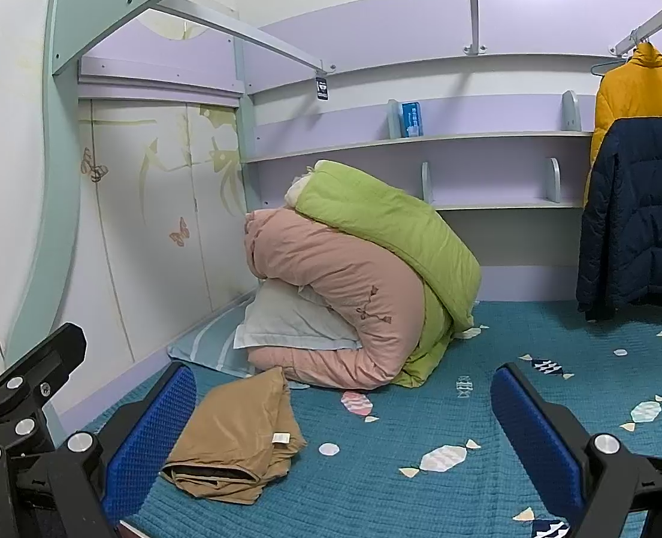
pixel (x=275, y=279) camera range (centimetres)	104
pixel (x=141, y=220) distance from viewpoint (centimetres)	100
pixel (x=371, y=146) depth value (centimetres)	127
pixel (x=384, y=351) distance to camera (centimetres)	84
